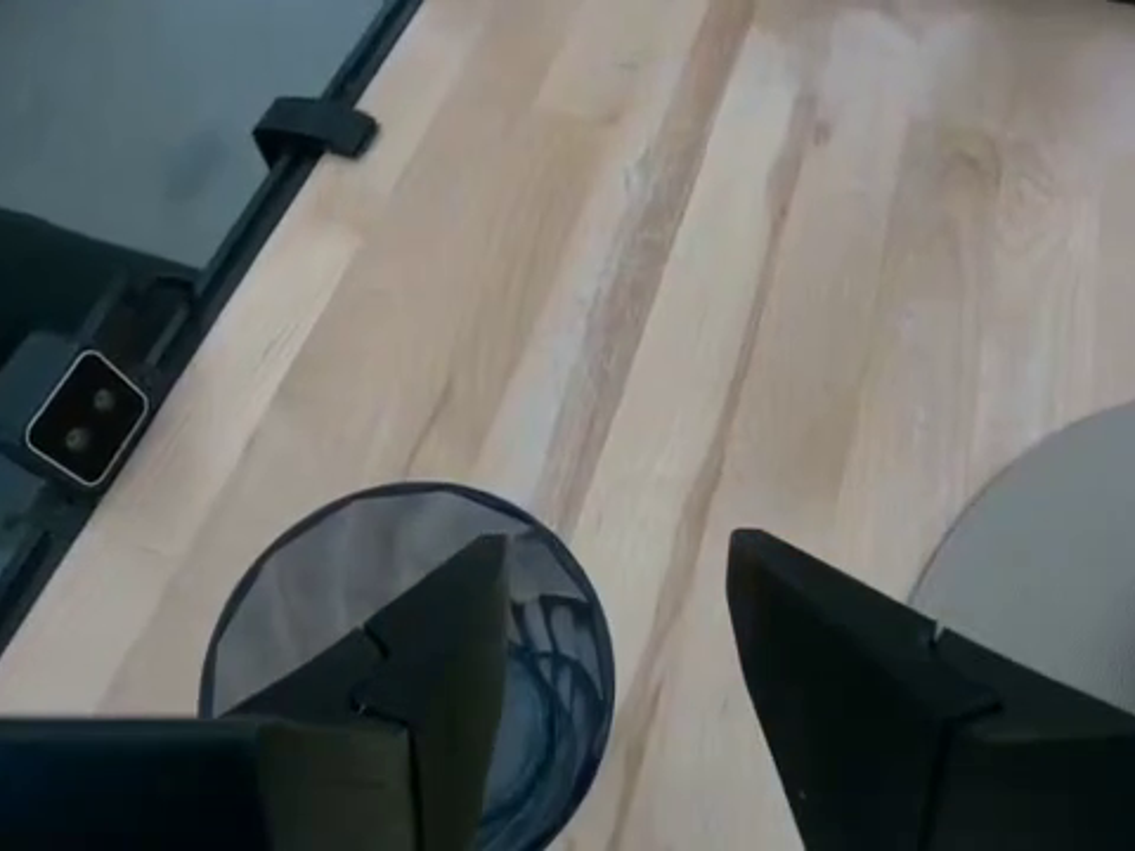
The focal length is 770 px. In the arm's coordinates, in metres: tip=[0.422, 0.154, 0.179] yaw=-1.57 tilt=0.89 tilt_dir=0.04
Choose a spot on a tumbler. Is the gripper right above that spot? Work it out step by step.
Tumbler: at (332, 575)
Spot straight below the gripper: (605, 669)
Offset right in the image: about -0.065 m
Offset up in the image: about 0.023 m
Image right, in the arm's axes = (cos(yaw), sin(yaw)) = (cos(-1.57), sin(-1.57)) = (0.001, -1.000)
Image up, in the arm's axes = (-sin(yaw), cos(yaw)) = (1.000, 0.001)
Move = offset right * image right + offset up * image up = -0.065 * (0.001, -1.000) + 0.023 * (1.000, 0.001) = (0.023, 0.065) m
Target = tip + move = (0.422, 0.154) + (0.023, 0.065) = (0.445, 0.219) m
Length of the move = sqrt(0.023^2 + 0.065^2) = 0.069 m
Lined up (within 0.02 m)? 0.069 >= 0.02, so no
